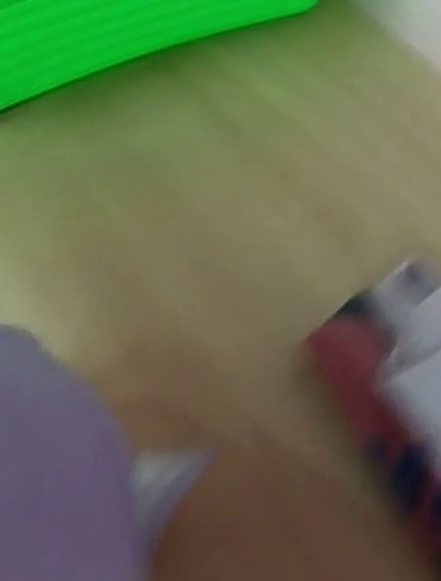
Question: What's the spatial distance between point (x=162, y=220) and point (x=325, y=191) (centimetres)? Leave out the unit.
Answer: 8.7

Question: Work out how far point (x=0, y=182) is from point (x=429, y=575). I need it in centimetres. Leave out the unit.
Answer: 27.1

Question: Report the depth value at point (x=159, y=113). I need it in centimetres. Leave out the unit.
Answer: 35.3

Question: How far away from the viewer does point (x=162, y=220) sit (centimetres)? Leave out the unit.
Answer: 30.6

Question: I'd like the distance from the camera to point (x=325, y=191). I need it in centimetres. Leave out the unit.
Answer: 32.8

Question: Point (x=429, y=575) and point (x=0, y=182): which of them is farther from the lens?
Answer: point (x=0, y=182)

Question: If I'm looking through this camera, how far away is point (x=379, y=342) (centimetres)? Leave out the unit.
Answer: 24.4

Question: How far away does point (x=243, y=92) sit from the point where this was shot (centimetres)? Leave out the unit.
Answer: 37.2

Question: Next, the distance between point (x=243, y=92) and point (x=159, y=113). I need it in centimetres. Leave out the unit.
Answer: 5.5

